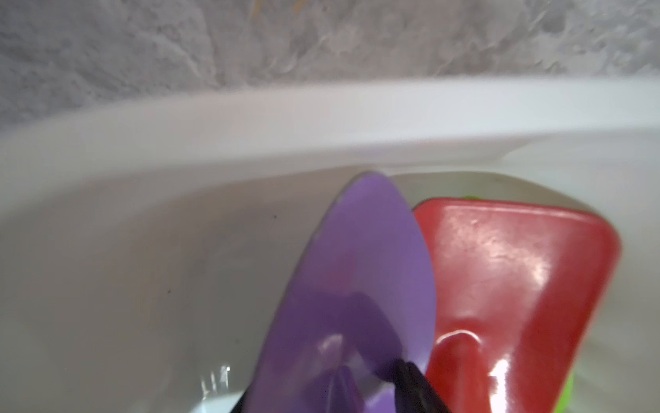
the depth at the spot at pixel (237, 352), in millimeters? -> Looks like 94mm.
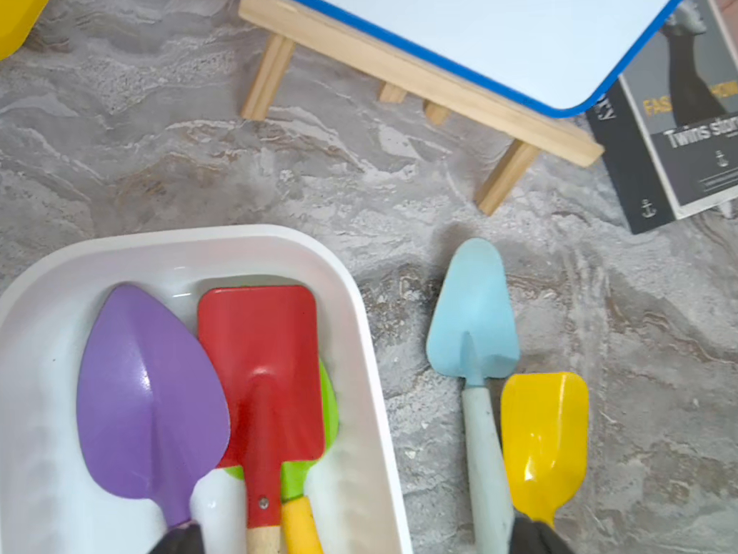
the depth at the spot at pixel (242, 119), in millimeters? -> Looks like 304mm.
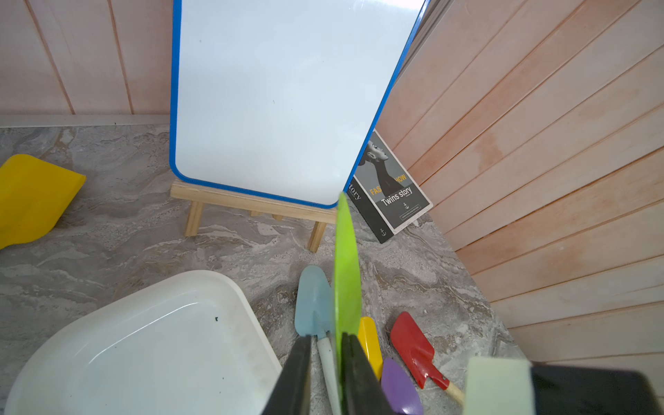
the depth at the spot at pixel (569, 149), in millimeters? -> Looks like 426mm.
